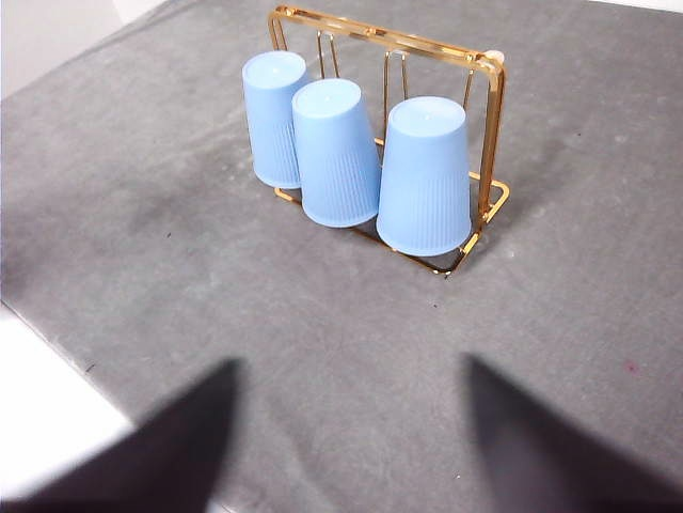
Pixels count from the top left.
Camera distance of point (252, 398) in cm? Approx. 39.3 cm.
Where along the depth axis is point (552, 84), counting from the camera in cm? Approx. 58.4 cm.
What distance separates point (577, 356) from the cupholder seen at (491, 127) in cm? Approx. 18.8 cm.
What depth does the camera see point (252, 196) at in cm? Approx. 54.5 cm.
